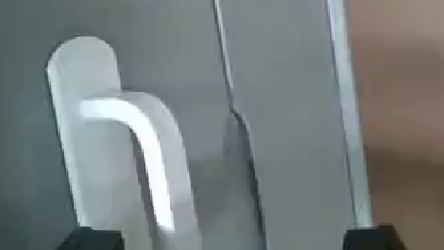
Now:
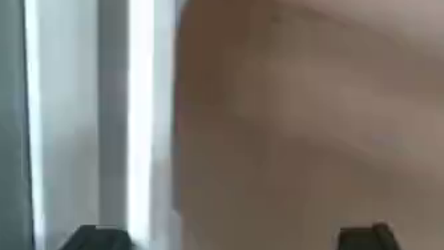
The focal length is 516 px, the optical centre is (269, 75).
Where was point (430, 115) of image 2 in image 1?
out of view
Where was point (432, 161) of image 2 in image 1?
out of view
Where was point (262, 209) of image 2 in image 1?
out of view
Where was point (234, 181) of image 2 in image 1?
out of view
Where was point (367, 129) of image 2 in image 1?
out of view
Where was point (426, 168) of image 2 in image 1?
out of view
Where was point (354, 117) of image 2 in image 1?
out of view
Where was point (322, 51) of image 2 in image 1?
out of view
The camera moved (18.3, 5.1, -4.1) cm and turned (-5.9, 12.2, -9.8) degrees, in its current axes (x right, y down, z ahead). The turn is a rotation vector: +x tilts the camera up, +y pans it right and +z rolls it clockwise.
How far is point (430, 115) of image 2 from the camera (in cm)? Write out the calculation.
In image 1: out of view, so can't triangulate
Depth ≈ 37.0 cm
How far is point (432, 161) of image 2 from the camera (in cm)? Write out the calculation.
In image 1: out of view, so can't triangulate
Depth ≈ 37.7 cm
